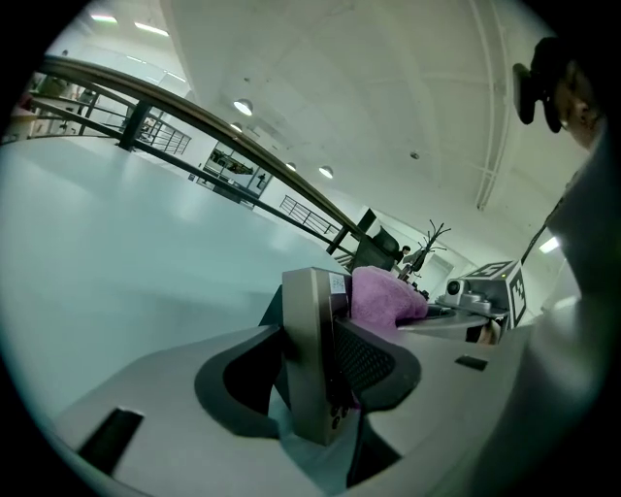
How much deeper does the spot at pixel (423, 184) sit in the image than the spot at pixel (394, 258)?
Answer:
1.90m
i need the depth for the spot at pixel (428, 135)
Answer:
2.00m
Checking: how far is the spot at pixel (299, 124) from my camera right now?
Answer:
3.74m
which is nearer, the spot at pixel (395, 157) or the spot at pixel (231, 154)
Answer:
the spot at pixel (395, 157)
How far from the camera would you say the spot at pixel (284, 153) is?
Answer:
5.68m
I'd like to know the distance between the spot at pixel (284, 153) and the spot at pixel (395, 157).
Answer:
4.53m
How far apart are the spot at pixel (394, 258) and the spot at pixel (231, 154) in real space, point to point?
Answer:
6.79m
